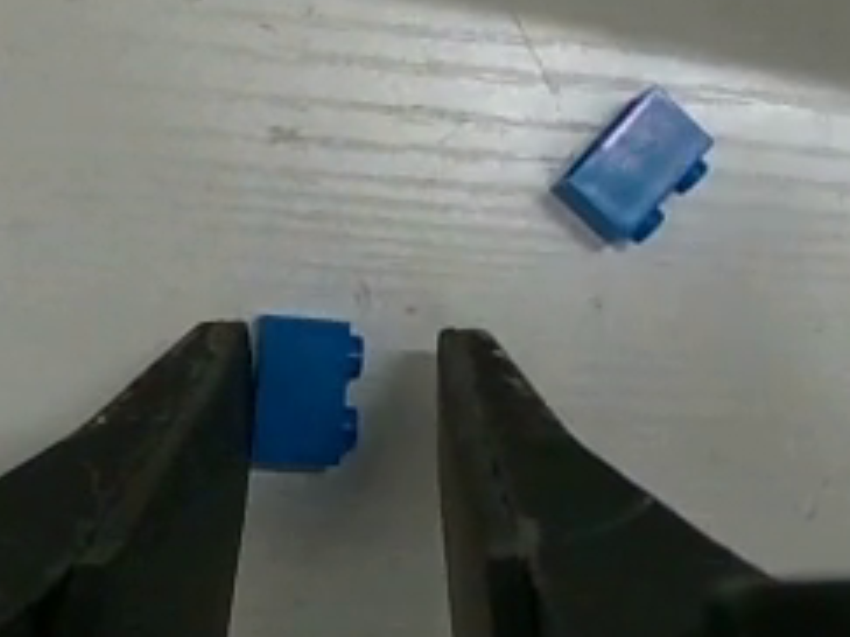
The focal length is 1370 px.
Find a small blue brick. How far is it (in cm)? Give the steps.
Location: (652, 155)
Edge pixels: (590, 223), (687, 117)
Apparent span = √((687 - 590)² + (223 - 117)²) = 144 px
Actual span ≈ 1.7 cm
Depth = focal length × actual span / apparent span = 1370 × 1.7 / 144 = 16.2 cm
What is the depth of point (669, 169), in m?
0.157
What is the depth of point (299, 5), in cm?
16.0
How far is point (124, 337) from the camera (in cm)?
15.3
